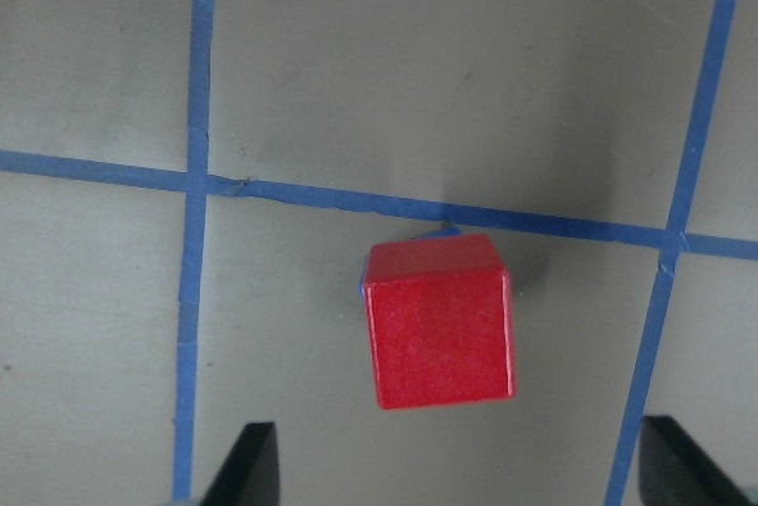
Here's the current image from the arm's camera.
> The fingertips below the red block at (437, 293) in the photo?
yes
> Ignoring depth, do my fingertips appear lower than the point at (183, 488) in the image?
no
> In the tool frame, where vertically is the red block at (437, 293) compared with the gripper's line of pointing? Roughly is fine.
3 centimetres up
